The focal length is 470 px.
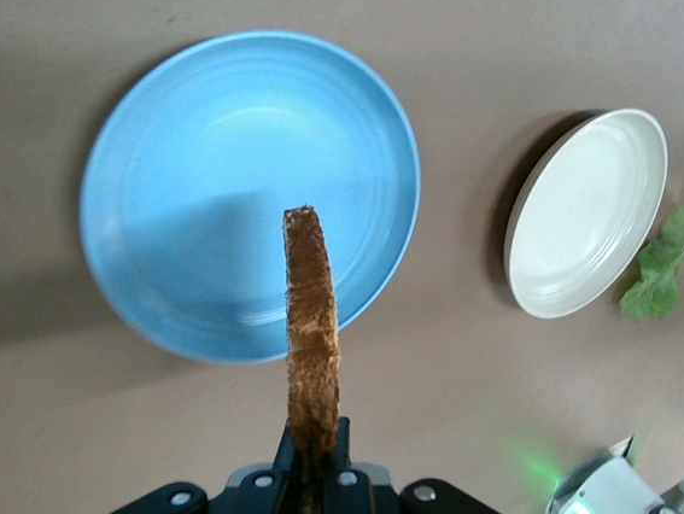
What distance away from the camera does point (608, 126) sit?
15.54 inches

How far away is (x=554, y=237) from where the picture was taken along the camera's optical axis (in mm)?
442

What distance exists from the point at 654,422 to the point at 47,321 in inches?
37.74

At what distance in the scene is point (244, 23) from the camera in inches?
9.79

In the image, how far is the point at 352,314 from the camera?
0.33 m

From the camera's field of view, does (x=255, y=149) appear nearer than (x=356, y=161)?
Yes

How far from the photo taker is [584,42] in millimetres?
364

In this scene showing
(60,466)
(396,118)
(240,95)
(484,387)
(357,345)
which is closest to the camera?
(240,95)

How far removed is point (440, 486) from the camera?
0.357ft

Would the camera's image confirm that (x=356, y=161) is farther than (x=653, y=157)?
No

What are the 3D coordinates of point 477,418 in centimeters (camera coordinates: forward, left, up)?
(52.5, -15.4, -18.4)

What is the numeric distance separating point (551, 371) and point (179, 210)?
0.49 metres

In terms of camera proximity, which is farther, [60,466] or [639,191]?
[639,191]

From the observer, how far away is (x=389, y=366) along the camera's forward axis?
1.365 ft

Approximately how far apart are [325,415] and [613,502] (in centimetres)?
79.0

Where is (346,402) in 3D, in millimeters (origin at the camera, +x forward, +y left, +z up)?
(410, -4, -129)

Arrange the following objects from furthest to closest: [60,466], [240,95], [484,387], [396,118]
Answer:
[484,387]
[60,466]
[396,118]
[240,95]

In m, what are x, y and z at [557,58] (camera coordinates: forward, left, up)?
(0.359, -0.166, 0.153)

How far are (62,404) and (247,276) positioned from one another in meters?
0.14

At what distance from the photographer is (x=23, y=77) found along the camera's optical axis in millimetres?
216

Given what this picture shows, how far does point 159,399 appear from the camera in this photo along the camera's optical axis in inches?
12.60

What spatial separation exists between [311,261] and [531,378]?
0.48 metres

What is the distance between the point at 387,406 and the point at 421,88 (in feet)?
0.93
